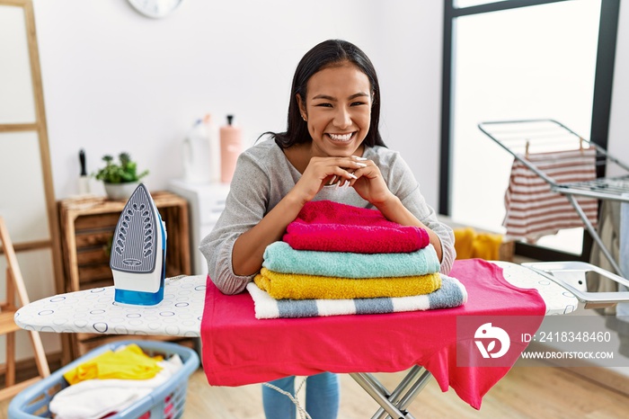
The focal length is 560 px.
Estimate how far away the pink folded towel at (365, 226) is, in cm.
101.9
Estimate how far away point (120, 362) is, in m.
2.041
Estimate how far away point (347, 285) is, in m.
0.994
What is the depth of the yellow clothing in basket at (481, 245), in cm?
269.7
